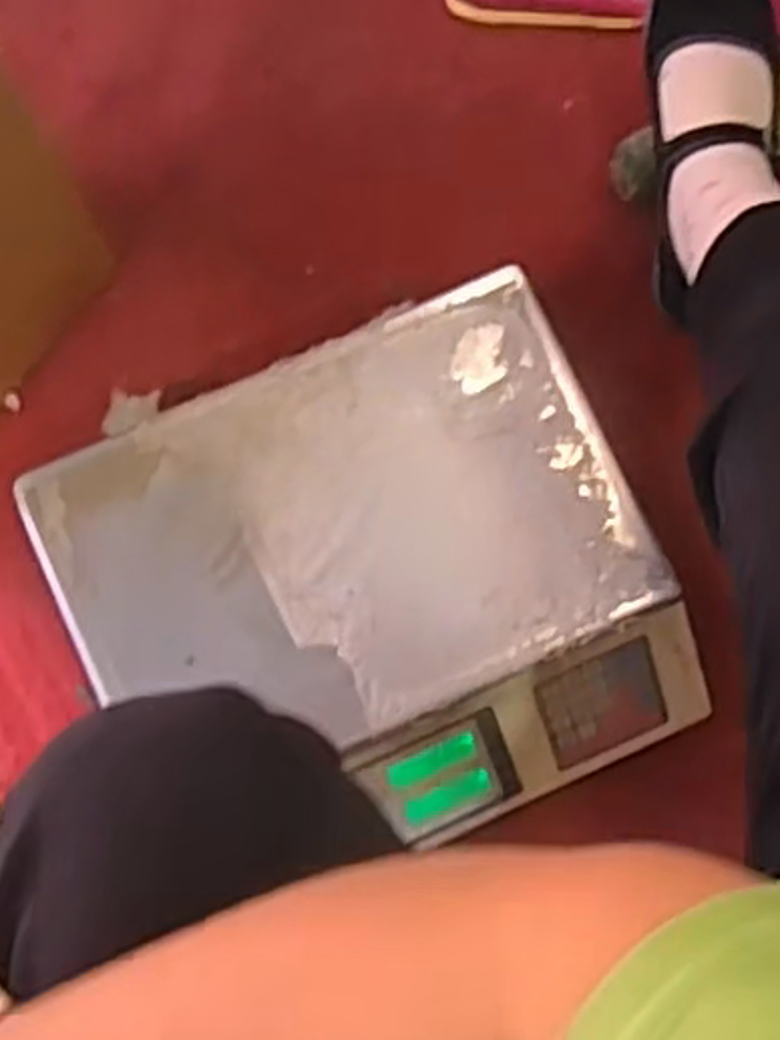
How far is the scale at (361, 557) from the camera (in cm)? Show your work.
Opposite edges: (97, 702), (617, 464)
Actual size ≈ 35.4 cm
Size in pixels = √((617 − 97)² + (702 − 464)²) = 572 px
Focal length ≈ 1200 px
Depth = focal length × actual size / size in pixels = 1200 × 35.4 / 572 = 74.3 cm
